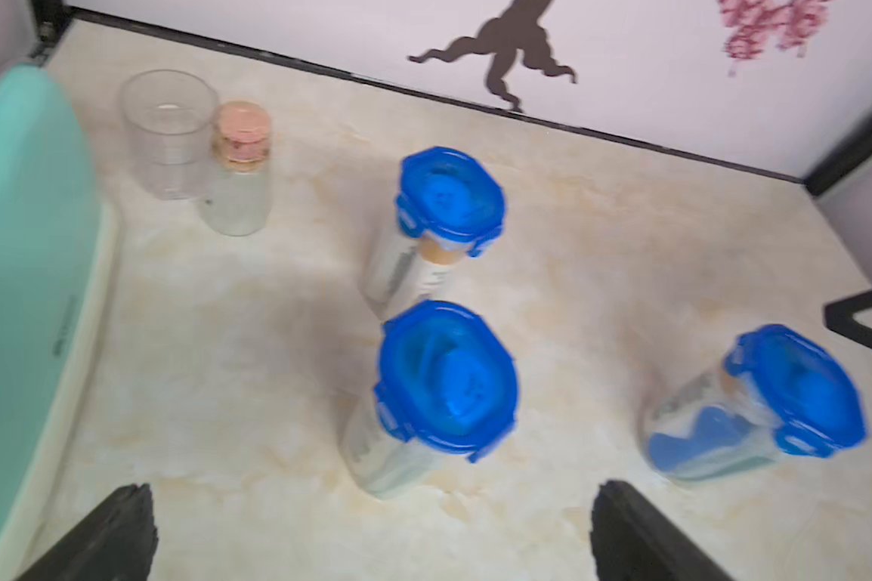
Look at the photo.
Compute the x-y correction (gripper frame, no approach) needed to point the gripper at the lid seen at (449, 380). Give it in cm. Right: 5cm, down: 12cm.
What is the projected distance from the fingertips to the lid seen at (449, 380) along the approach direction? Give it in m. Roughly 0.16m.
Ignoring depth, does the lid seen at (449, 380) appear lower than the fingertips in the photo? No.
